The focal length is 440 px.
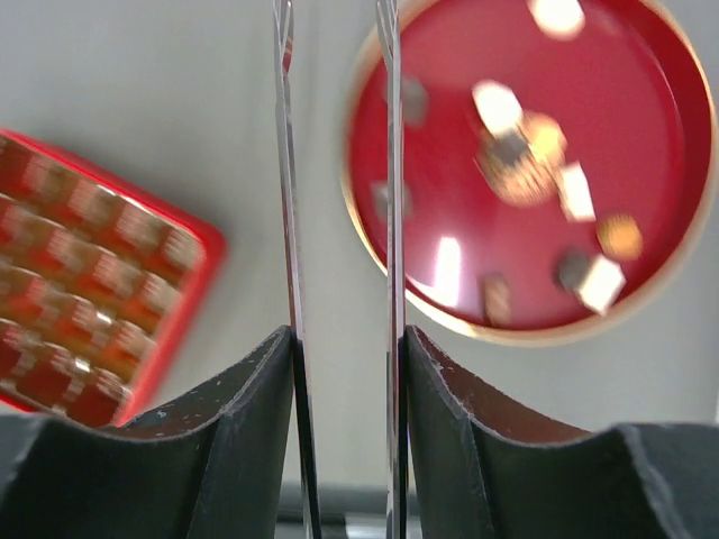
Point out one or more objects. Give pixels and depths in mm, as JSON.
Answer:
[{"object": "round red plate", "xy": [449, 213], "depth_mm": 375}, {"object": "chocolate", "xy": [519, 146], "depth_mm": 369}]

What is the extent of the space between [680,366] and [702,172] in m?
0.172

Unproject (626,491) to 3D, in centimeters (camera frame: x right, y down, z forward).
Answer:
(2.0, 1.6, 3.3)

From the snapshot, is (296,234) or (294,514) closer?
(296,234)

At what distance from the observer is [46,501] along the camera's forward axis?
0.106 feet

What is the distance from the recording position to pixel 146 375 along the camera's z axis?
0.329m

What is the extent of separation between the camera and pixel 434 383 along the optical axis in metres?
0.094

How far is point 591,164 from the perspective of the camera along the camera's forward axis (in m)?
0.374

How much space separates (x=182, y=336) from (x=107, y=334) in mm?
62

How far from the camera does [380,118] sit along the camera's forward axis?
36.5 centimetres

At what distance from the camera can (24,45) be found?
1.174 ft

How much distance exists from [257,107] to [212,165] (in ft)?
0.203

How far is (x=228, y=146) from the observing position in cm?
36.9

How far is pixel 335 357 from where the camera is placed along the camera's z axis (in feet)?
1.269

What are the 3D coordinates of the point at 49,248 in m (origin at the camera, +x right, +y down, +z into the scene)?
(-0.253, -0.020, 0.355)

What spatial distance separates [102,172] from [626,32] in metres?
0.443

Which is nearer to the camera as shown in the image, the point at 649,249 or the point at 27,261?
the point at 27,261

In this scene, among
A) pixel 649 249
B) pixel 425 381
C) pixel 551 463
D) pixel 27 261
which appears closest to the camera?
pixel 551 463
